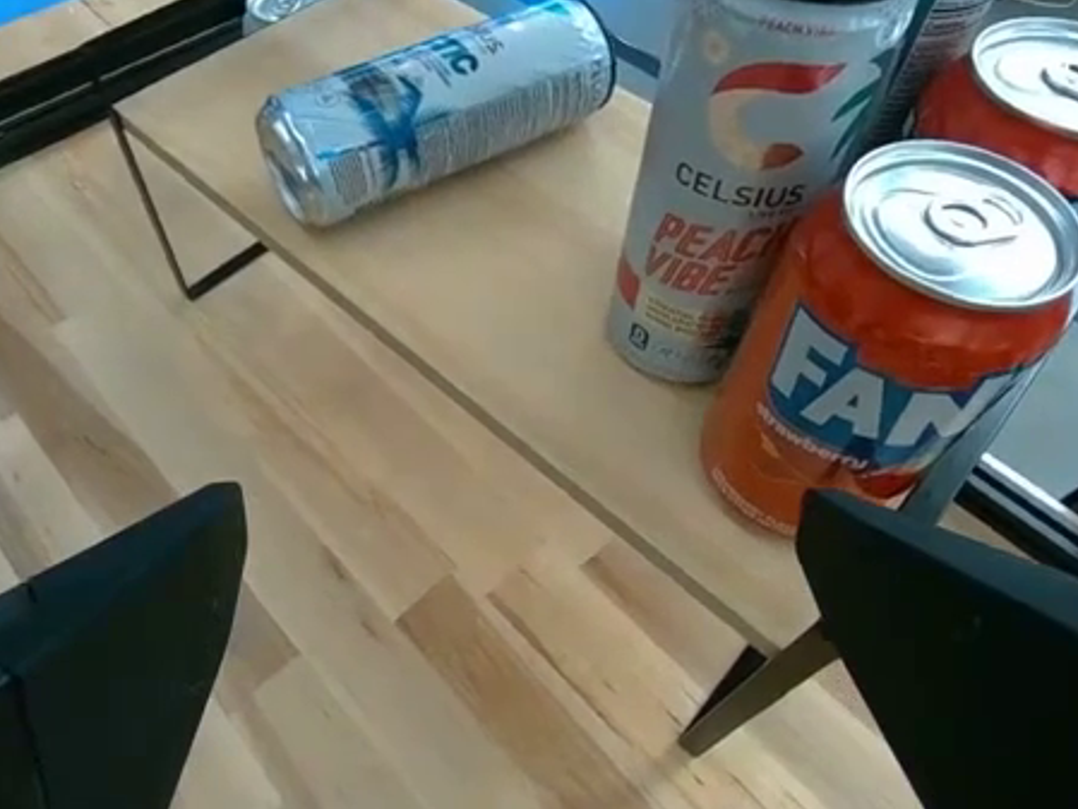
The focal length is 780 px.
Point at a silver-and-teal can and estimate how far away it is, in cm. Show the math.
Pixel: (435, 106)
Endpoints: (273, 170), (612, 48)
Span in the image = sqrt((612 - 273)^2 + (170 - 48)^2) = 360 px
Real span: about 16.1 cm
Distance from the camera = focal length * real span / span in the image = 780 * 16.1 / 360 = 34.9 cm
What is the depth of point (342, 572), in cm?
41.0
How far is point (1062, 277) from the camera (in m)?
0.172
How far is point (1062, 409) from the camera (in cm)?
145.5
